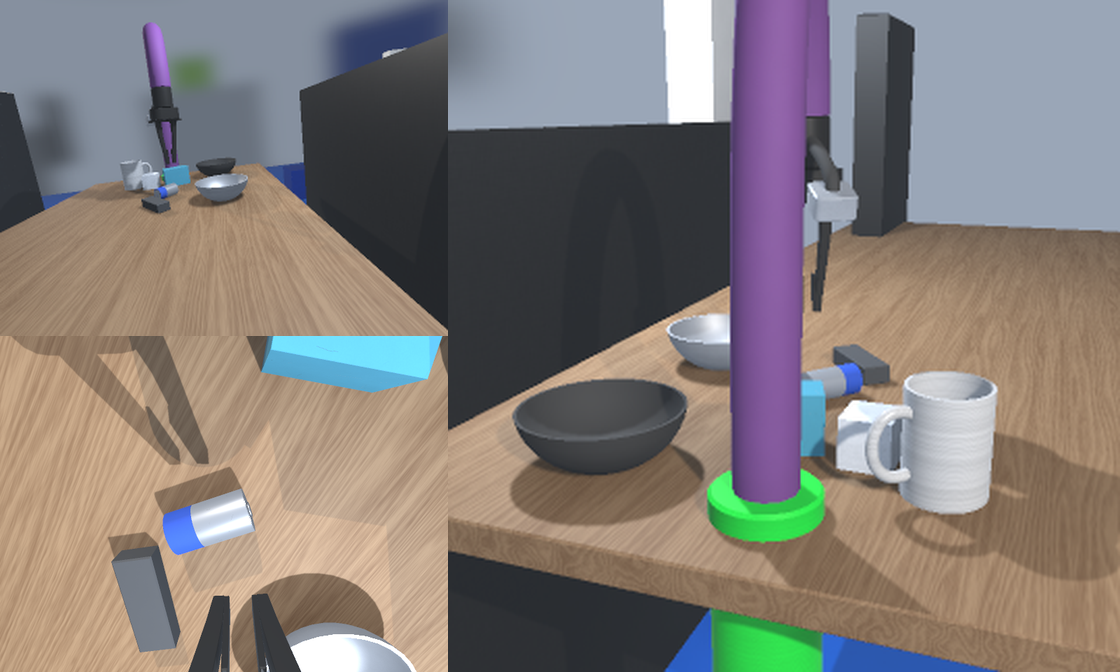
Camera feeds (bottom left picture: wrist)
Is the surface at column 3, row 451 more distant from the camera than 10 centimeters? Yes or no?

Yes.

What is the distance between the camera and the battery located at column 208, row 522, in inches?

7.2

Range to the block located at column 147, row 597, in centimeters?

21.6

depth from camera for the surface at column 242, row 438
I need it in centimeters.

19.8

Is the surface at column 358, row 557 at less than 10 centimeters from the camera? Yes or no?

No.

